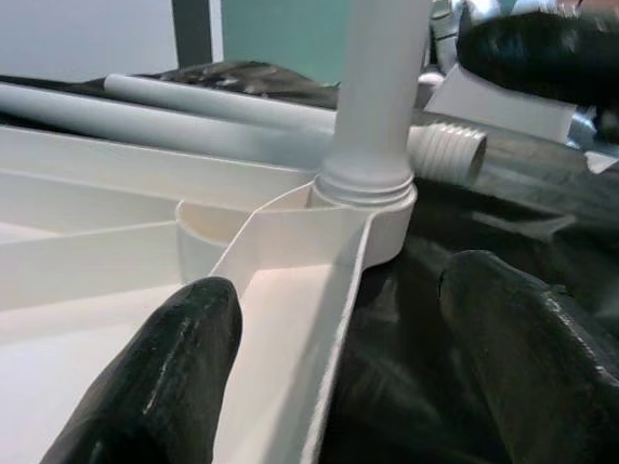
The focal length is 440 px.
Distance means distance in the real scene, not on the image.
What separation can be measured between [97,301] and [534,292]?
0.178 m

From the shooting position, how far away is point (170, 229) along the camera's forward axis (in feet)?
0.632

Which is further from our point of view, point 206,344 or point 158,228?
point 158,228

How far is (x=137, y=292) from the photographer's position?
199mm

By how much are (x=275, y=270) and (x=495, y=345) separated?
139 mm

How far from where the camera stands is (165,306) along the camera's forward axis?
80mm

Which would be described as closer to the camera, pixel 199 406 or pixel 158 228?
pixel 199 406

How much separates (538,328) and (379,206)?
5.93 inches

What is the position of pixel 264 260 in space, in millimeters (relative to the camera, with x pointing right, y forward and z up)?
(-21, 208, -13)

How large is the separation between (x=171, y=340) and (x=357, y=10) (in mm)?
167

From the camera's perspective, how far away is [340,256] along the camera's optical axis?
0.217 meters

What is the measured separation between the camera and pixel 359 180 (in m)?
0.215

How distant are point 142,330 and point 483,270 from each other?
0.066m

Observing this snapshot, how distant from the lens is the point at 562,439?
0.207ft

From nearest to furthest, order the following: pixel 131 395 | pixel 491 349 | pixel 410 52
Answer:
pixel 131 395 < pixel 491 349 < pixel 410 52

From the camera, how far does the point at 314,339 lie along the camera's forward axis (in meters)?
0.176

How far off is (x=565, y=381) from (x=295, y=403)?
10.3 centimetres

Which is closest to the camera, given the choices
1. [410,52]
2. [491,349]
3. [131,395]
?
[131,395]

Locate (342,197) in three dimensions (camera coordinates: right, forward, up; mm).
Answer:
(16, 219, 17)

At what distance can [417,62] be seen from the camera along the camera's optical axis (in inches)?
7.68

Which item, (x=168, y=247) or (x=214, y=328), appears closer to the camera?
(x=214, y=328)

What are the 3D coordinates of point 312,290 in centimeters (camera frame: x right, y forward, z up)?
(0.1, 20.2, -2.7)

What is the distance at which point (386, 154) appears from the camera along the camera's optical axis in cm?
21.3
